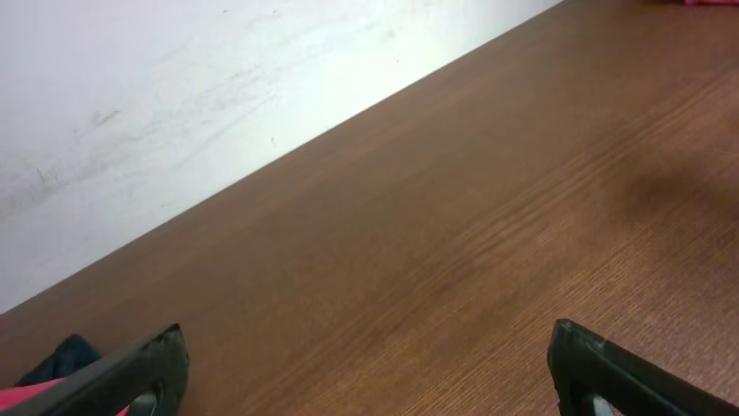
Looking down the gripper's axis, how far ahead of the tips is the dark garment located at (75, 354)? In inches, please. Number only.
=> 6.9
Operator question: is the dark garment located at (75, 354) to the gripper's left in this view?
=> yep
